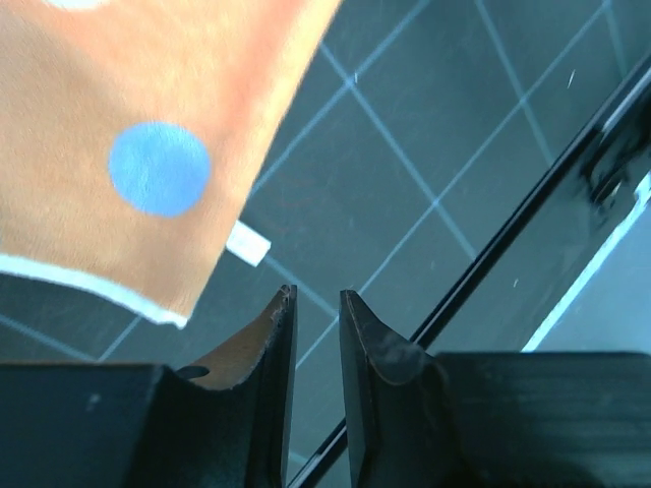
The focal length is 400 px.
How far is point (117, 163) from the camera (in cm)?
17.8
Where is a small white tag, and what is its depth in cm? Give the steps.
Location: (247, 244)
Opposite edges: (238, 256), (255, 232)
Size in pixels = sqrt((255 - 238)^2 + (256 - 232)^2) = 29 px
Physical size: about 1.7 cm
Distance = focal length * physical size / size in pixels = 400 * 1.7 / 29 = 23.4 cm
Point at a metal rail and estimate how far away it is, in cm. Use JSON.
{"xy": [556, 174], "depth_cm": 34.3}
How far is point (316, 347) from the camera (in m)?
0.283
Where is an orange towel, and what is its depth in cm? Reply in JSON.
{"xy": [153, 132], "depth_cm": 18.1}
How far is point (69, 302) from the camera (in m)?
0.202
